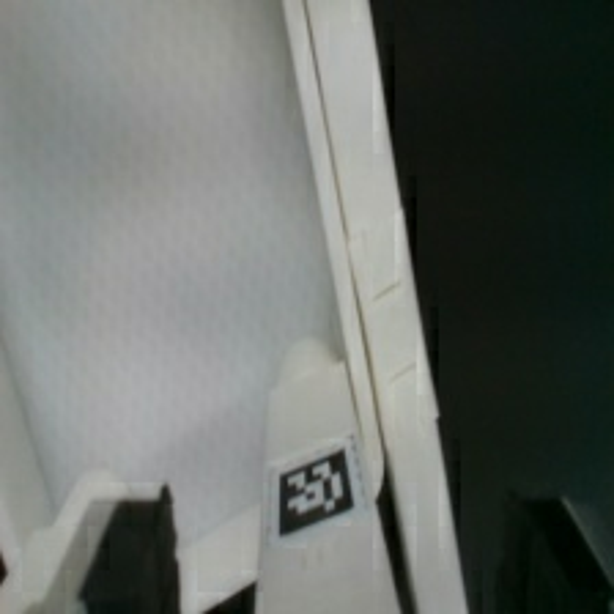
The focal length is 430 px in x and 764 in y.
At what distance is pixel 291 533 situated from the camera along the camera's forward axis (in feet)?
0.371

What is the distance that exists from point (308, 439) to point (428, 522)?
7.3 cm

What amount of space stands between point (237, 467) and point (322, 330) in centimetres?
5.4

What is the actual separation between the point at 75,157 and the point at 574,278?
0.221 meters

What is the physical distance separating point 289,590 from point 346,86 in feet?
0.326

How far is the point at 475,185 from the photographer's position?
0.629 feet

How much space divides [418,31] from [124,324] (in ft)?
0.473

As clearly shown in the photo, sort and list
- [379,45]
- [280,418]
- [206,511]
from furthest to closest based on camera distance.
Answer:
[206,511]
[379,45]
[280,418]

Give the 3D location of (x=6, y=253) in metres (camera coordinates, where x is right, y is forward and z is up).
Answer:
(-0.129, 0.183, 0.012)

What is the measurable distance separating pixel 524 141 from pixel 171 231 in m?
0.155

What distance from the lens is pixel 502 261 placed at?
197 mm

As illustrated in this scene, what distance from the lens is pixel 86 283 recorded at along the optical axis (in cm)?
18.7

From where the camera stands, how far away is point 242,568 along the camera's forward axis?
7.21 inches

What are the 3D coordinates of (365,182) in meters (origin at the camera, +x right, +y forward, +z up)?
(0.020, 0.161, 0.025)

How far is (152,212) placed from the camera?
0.184 m

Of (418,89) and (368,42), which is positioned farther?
(418,89)

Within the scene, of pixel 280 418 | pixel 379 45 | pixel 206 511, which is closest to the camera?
pixel 280 418

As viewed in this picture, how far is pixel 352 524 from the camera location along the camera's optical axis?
107mm

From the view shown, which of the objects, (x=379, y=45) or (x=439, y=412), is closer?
(x=379, y=45)

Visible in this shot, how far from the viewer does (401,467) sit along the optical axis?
0.586 feet

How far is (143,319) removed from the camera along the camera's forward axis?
0.191m

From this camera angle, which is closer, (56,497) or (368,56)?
(368,56)

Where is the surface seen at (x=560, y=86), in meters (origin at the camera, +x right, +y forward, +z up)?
(0.107, 0.187, 0.052)
